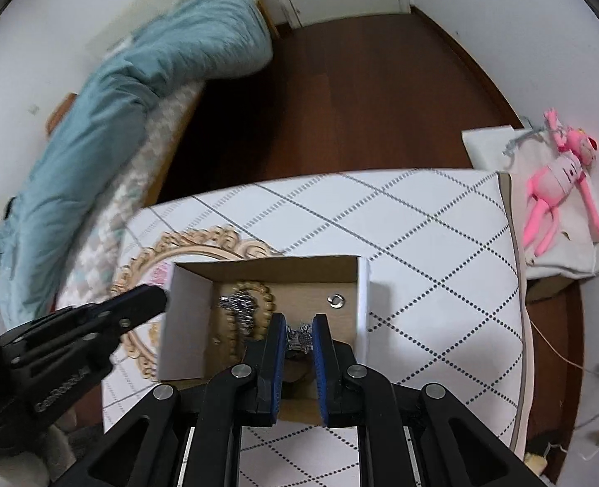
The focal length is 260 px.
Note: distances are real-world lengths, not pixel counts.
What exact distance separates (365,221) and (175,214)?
27.1cm

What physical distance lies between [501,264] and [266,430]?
287 millimetres

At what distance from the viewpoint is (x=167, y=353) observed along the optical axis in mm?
201

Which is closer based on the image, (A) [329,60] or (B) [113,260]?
(B) [113,260]

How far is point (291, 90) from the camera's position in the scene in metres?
1.074

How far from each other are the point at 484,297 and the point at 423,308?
0.064 m

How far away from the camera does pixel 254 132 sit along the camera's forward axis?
102.8cm

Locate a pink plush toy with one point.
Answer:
(560, 174)

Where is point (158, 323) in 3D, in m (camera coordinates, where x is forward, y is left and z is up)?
(0.292, 0.189, -0.105)

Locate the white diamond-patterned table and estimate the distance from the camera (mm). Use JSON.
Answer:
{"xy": [423, 232], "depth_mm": 231}

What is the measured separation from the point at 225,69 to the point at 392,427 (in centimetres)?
93.1

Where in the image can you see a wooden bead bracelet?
(267, 296)

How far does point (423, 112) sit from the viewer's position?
0.808 metres

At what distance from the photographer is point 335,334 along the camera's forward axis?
8.72 inches

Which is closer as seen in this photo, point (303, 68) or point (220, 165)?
point (220, 165)

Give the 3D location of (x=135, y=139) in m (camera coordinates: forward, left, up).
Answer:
(0.454, 0.366, 0.239)

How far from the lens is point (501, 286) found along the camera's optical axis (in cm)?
18.5

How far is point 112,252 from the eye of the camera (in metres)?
0.394

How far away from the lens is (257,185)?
0.317m

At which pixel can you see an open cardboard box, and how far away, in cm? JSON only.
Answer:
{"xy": [267, 271], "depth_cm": 22.5}

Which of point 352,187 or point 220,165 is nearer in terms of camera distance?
point 352,187

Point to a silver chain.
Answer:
[240,304]
